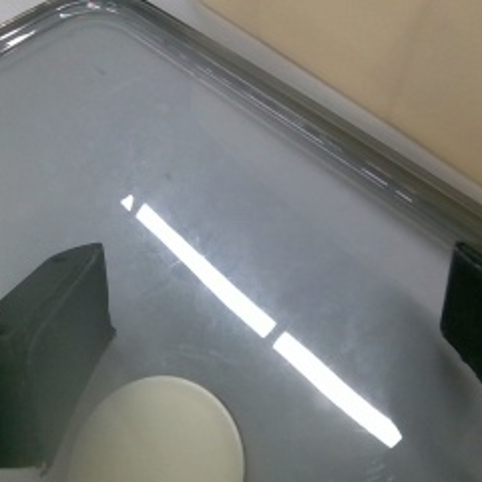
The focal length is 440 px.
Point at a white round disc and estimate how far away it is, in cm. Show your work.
Position in the image: (159, 438)
Edge pixels: (81, 428), (235, 428)
Apparent size = 235 − 81 = 154 px
Real size ≈ 3.4 cm
Depth = focal length × real size ÷ apparent size = 440 × 3.4 ÷ 154 = 9.7 cm
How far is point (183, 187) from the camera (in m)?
0.128
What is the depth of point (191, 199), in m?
0.126
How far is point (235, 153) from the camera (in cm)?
13.4
